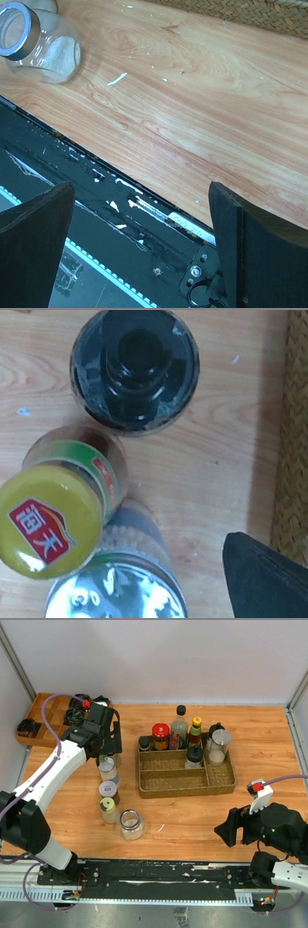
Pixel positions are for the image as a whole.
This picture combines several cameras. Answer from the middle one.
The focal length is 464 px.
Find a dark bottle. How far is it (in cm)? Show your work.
Pixel: (133, 367)
Edge pixels: (77, 337), (192, 395)
Size in the image = √((192 − 77)² + (395 − 337)²) = 129 px
Actual size ≈ 5.6 cm
Depth = focal length × actual size / size in the image = 464 × 5.6 / 129 = 20.1 cm
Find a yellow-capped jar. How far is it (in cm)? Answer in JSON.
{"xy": [45, 522], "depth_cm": 13.0}
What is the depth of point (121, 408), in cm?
20.1
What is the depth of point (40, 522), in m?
0.130
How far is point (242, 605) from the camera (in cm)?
13.0
